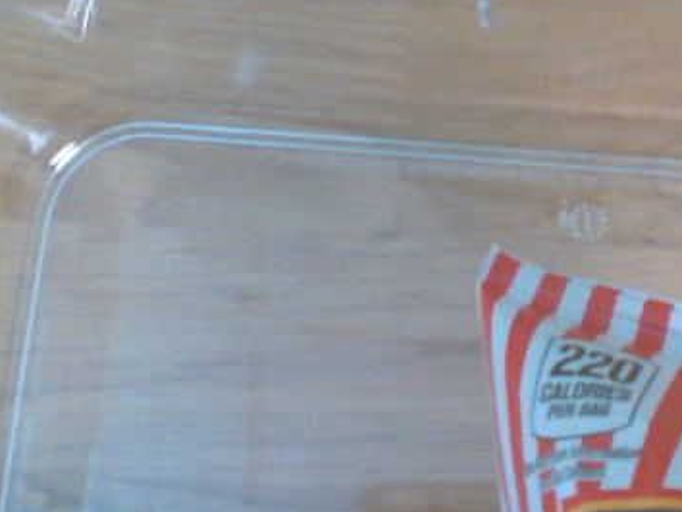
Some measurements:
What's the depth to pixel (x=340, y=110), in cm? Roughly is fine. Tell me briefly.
The depth of pixel (x=340, y=110) is 25 cm.
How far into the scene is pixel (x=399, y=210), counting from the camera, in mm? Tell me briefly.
The distance from the camera to pixel (x=399, y=210) is 247 mm.
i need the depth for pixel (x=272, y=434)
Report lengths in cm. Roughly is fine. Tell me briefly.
The estimated depth of pixel (x=272, y=434) from the camera is 25 cm.
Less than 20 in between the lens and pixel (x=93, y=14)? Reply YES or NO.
YES
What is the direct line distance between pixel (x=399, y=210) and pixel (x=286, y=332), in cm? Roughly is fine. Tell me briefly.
Straight-line distance, pixel (x=399, y=210) to pixel (x=286, y=332): 4 cm.
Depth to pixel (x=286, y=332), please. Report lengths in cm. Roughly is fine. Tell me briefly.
The camera sees pixel (x=286, y=332) at a depth of 25 cm.
